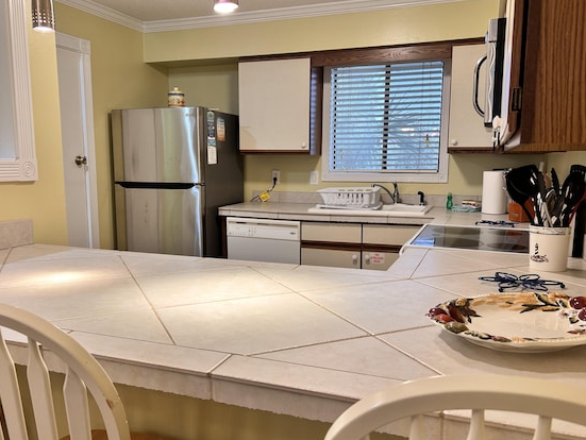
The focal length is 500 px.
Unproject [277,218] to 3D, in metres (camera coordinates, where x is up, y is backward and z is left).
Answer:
(0.01, -3.46, 0.11)

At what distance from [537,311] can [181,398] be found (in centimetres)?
77

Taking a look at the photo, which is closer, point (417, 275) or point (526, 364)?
point (526, 364)

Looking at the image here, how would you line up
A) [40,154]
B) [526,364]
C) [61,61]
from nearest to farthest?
[526,364] → [40,154] → [61,61]

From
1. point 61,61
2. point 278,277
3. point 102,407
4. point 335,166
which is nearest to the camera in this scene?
point 102,407

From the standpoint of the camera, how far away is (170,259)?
1.68 m

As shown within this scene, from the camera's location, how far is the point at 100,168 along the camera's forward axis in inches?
148

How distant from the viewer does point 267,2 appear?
140 inches

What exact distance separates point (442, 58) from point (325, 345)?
319cm

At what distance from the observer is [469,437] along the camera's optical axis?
1.48 ft

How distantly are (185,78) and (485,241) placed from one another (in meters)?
3.18

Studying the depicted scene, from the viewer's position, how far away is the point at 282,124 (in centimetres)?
379

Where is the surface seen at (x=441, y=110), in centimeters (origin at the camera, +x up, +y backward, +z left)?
(81, -374, -110)

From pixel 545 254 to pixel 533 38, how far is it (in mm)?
882

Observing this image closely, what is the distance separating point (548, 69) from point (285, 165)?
3362 millimetres

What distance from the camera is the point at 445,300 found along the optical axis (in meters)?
1.20

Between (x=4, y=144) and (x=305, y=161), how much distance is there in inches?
96.8

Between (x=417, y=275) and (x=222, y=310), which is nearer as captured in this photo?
(x=222, y=310)

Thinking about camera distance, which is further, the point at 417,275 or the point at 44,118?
the point at 44,118

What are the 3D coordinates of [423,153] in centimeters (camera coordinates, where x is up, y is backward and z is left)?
(50, -383, -99)

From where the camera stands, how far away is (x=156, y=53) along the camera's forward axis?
4118 mm

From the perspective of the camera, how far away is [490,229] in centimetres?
253

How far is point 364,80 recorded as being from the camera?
12.8ft
